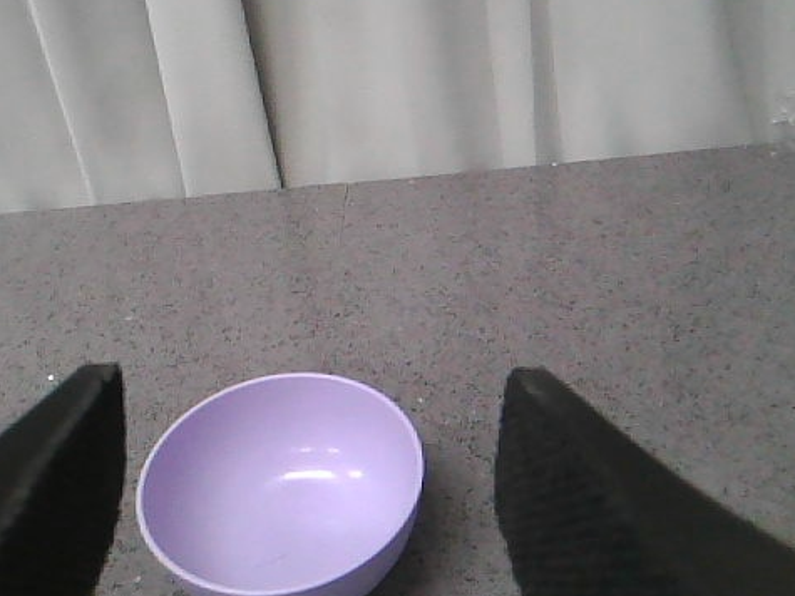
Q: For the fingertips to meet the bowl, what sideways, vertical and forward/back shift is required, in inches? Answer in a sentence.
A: Measured from the fingertips in the gripper frame, the bowl lies 0.6 inches left, 8.3 inches down and 9.8 inches forward.
